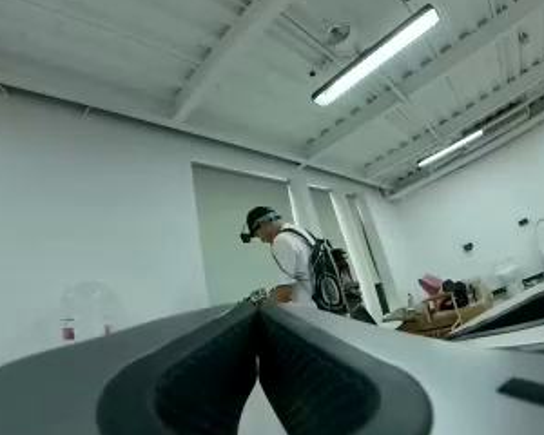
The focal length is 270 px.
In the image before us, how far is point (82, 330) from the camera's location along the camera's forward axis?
1.127 metres

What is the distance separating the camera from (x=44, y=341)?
1226 mm

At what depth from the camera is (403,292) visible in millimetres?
4377

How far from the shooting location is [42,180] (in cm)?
145.1

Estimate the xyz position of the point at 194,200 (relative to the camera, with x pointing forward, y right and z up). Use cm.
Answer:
(233.7, -67.3, 14.0)

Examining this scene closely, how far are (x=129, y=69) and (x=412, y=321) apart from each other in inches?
147.09

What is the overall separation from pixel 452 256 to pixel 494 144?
2.128m

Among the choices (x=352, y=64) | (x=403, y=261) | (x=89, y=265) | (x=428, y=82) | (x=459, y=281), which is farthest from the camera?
(x=403, y=261)

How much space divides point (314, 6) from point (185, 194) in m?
1.800

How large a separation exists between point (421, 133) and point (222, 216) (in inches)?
127.70

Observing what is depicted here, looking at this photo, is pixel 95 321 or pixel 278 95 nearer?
pixel 95 321

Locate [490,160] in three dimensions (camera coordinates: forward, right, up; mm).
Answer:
(4205, 3964, 867)

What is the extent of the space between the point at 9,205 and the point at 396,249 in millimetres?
5158

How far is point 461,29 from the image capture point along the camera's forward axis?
76.84 inches

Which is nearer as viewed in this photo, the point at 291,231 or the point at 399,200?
the point at 291,231

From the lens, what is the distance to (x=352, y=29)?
147.3 cm

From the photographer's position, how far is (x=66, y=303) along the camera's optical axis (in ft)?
3.741

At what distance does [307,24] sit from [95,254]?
220.3 cm

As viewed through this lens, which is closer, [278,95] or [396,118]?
[278,95]

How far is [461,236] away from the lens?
15.154 feet

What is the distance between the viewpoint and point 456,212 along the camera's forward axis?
15.276ft

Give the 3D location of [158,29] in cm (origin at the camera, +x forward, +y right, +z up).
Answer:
(146.6, -76.1, 124.7)

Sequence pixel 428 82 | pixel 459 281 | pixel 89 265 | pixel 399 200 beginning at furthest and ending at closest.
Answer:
1. pixel 399 200
2. pixel 459 281
3. pixel 428 82
4. pixel 89 265
